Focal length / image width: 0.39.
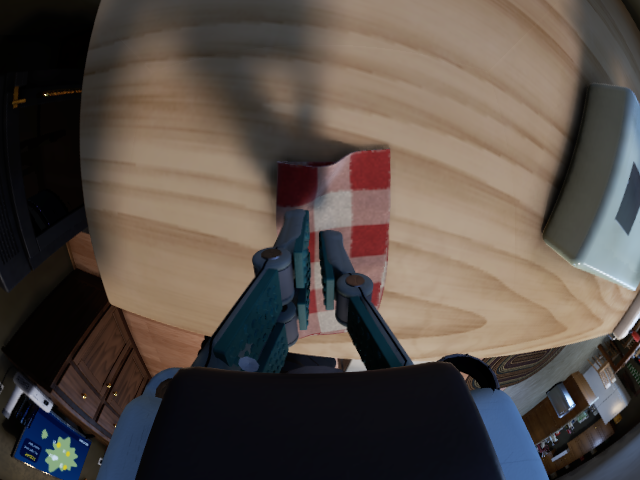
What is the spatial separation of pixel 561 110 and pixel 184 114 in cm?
30.4

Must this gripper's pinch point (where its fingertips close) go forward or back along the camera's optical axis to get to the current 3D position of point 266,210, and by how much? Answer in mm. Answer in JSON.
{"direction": "forward", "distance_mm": 34}

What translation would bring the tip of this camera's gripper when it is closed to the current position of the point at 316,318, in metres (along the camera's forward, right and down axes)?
(0.082, 0.000, 0.060)

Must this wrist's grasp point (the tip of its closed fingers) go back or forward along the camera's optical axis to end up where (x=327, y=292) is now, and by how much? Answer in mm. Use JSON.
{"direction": "back", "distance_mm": 29}

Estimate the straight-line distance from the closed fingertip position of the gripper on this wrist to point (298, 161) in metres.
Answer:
0.06

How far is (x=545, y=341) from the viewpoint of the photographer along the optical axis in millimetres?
286

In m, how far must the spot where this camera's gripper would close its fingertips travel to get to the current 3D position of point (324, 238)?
0.01

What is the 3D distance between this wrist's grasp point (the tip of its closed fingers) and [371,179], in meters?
0.07

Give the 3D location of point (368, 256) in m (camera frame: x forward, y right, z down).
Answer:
(0.184, 0.036, 0.012)

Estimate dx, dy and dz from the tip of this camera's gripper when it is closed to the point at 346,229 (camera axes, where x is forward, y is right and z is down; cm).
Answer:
(4.1, 2.1, -1.7)

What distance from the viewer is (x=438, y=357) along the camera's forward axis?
0.26 meters

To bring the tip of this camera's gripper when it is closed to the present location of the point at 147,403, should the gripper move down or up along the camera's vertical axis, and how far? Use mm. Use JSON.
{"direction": "down", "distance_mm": 22}

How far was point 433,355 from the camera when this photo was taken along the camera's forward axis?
25.7cm

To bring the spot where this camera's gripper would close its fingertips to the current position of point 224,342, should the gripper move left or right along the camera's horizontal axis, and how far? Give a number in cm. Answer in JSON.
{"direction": "left", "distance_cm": 2.0}

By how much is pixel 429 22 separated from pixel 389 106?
0.07m

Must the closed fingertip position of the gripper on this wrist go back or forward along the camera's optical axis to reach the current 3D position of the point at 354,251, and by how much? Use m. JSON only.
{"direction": "forward", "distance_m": 0.049}

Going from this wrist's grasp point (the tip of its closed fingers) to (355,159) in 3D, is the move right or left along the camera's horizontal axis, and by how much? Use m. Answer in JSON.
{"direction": "right", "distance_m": 0.025}

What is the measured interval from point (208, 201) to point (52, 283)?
173.4 cm

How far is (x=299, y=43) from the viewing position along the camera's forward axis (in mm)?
115

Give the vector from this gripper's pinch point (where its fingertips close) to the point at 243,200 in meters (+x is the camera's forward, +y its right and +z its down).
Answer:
(0.030, -0.049, -0.037)
